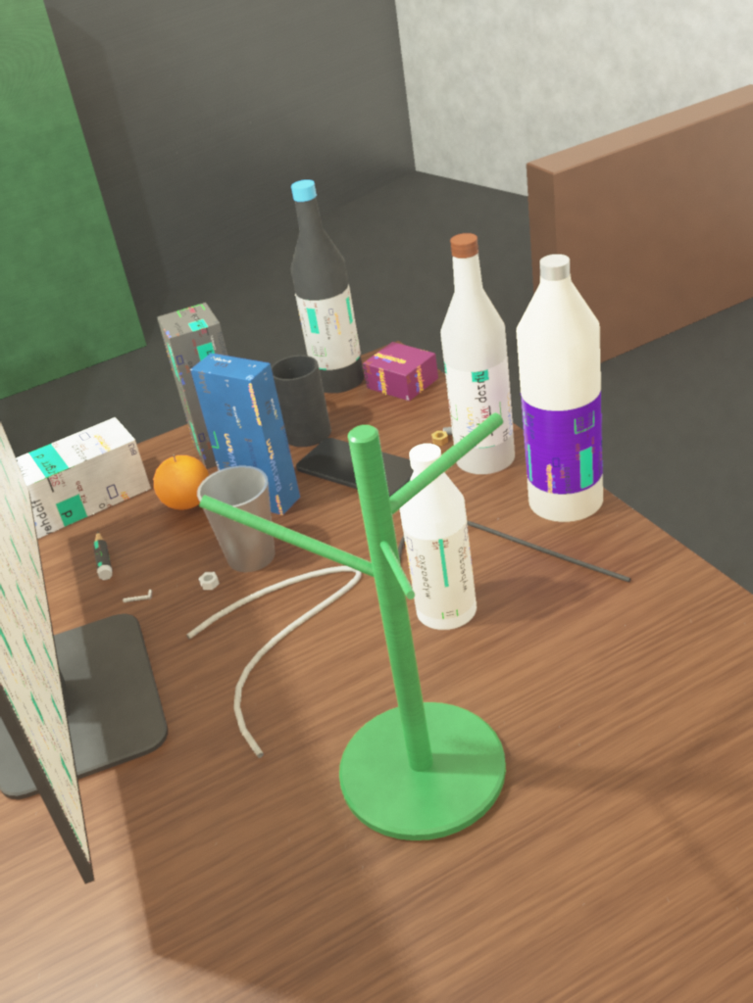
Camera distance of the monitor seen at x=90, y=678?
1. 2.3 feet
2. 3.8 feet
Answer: 2
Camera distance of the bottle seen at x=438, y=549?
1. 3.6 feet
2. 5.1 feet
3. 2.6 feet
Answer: 1
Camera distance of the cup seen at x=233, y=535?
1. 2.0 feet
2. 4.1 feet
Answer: 2
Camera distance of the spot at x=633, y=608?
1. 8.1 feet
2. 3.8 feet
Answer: 2
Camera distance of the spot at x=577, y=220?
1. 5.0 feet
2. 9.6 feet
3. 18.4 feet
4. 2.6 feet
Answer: 2
